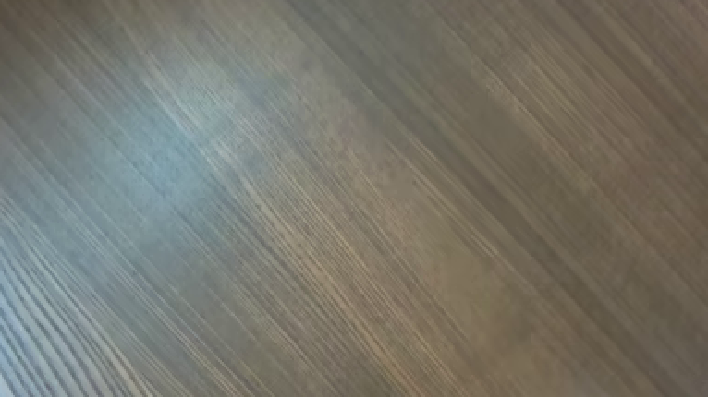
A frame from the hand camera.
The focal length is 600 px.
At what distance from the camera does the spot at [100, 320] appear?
36.2 cm.
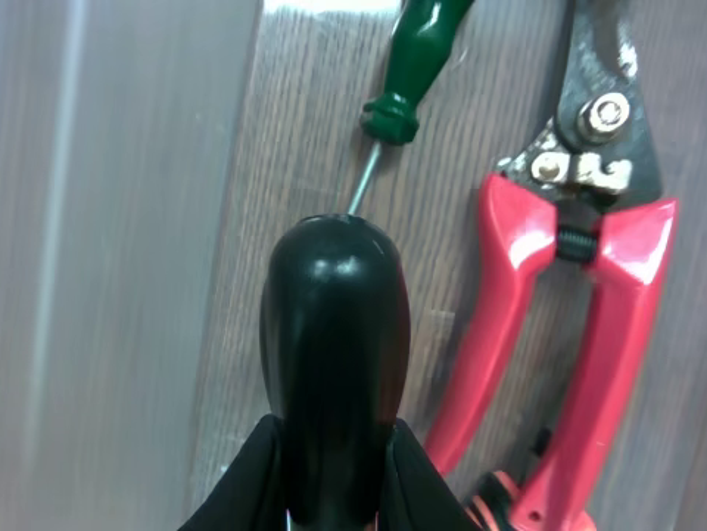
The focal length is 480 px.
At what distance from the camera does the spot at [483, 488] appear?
15.7 cm.
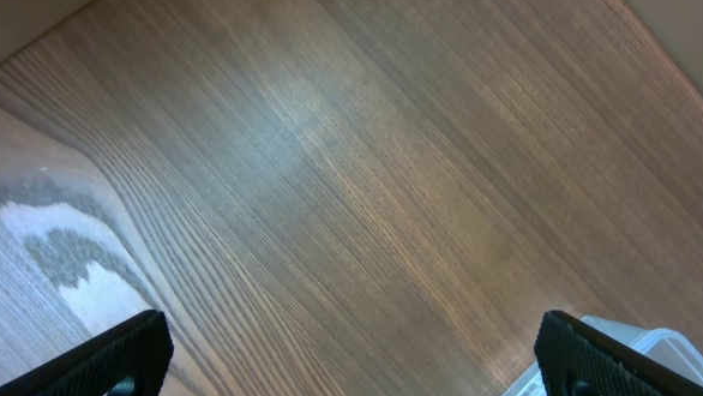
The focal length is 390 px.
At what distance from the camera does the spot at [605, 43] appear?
42.2 cm.
